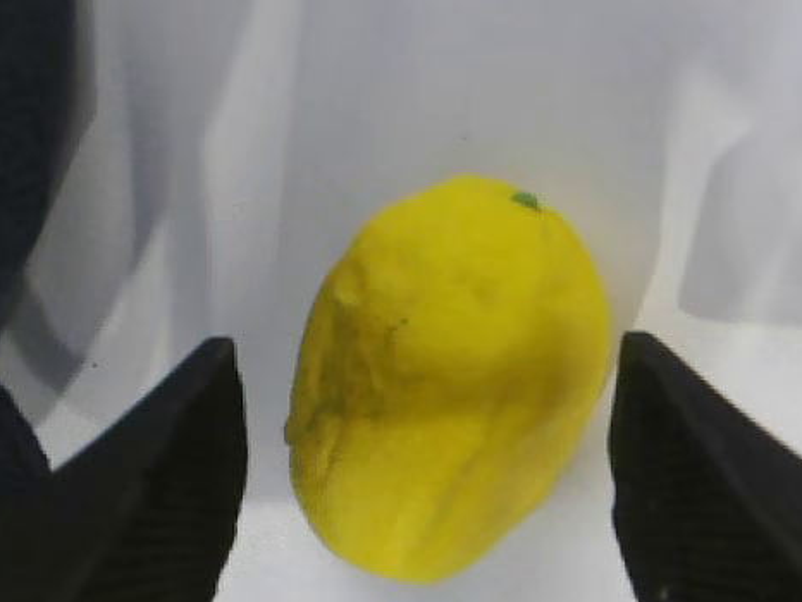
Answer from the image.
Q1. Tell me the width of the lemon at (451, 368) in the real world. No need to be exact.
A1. 50 mm

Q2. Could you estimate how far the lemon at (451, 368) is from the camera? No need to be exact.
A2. 124 mm

